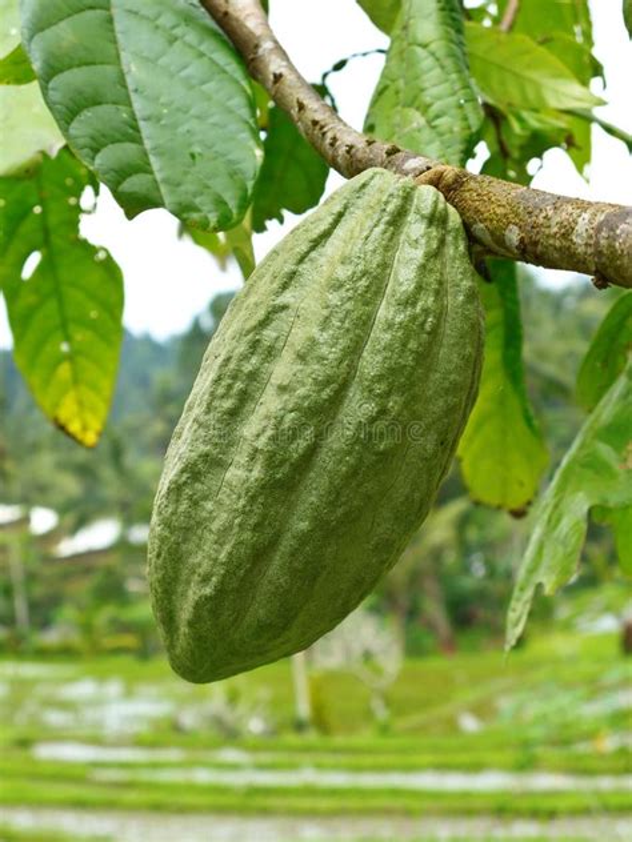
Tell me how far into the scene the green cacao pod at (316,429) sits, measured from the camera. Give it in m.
0.536 meters

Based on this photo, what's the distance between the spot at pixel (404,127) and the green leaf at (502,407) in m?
0.199 meters

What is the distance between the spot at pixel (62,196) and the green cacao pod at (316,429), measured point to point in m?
0.224 meters

